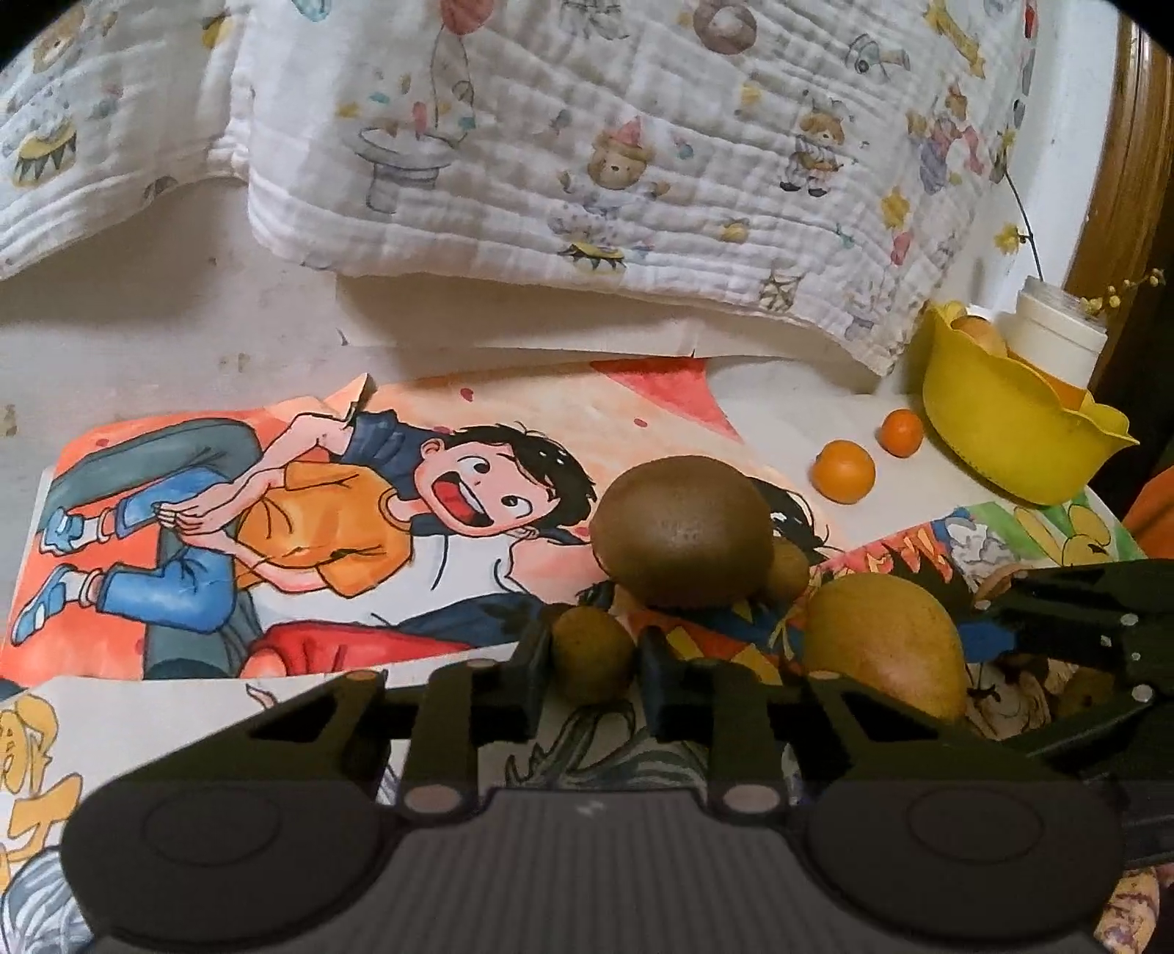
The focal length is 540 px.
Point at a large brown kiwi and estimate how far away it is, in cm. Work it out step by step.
Position in the image: (681, 530)
Endpoints: (591, 532), (772, 532)
Size in the image = 772 - 591 = 181 px
True size ≈ 6.7 cm
Depth = focal length · true size / size in the image = 540 · 6.7 / 181 = 20.0 cm
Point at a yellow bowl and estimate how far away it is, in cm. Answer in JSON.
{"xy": [1013, 434], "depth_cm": 30.3}
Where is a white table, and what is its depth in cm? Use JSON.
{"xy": [147, 353], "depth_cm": 18.7}
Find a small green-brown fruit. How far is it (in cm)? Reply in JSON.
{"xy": [593, 655], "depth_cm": 13.9}
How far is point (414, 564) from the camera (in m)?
0.20
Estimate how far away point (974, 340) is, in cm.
30.4
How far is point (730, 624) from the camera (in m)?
0.20
